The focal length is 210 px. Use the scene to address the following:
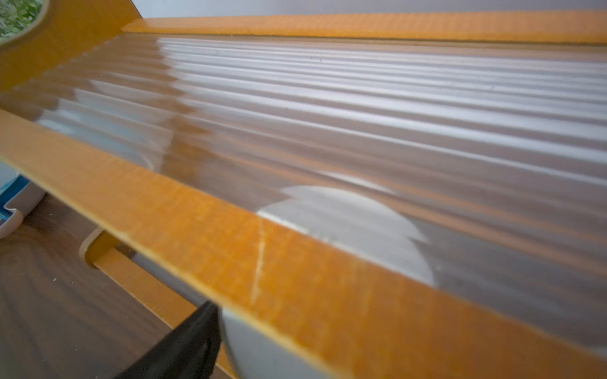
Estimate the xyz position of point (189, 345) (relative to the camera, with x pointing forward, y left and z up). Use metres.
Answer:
(0.078, 0.046, -0.053)

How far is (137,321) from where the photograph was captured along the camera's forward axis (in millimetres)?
202

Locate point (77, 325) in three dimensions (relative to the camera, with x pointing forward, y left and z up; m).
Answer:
(0.208, 0.231, -0.122)

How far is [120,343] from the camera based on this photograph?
19.3 centimetres

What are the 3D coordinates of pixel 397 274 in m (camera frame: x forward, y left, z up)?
(0.041, -0.016, -0.015)

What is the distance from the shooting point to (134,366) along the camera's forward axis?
2.65 inches

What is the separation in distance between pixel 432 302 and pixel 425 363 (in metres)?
0.017

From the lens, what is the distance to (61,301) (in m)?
0.225

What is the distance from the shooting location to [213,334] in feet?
0.282

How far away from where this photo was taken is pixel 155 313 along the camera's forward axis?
0.186 m

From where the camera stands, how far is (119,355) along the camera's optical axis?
0.187m

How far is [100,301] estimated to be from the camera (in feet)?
0.717

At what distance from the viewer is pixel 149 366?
0.070 meters
